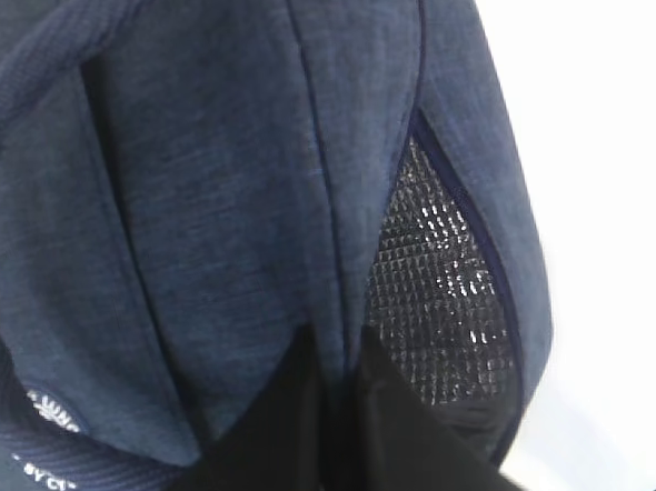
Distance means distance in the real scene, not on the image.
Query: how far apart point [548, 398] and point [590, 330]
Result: 45 mm.
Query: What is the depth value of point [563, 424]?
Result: 315 mm.
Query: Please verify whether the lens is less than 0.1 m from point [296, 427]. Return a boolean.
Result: True
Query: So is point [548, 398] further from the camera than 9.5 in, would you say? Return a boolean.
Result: True
